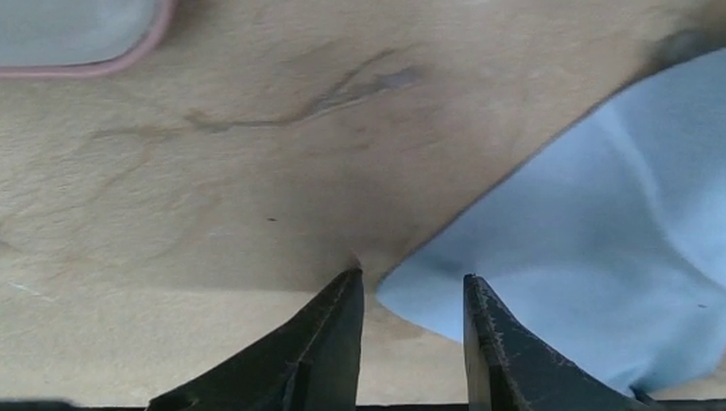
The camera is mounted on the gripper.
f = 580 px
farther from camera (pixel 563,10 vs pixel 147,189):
pixel 147,189
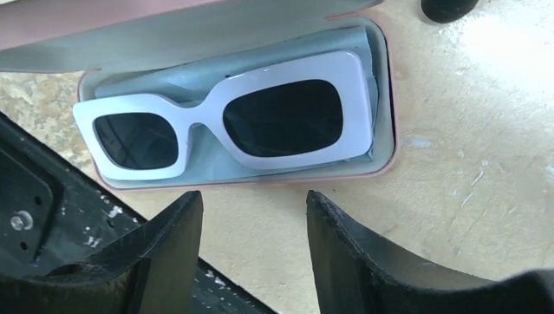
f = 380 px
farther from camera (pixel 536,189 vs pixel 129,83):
pixel 129,83
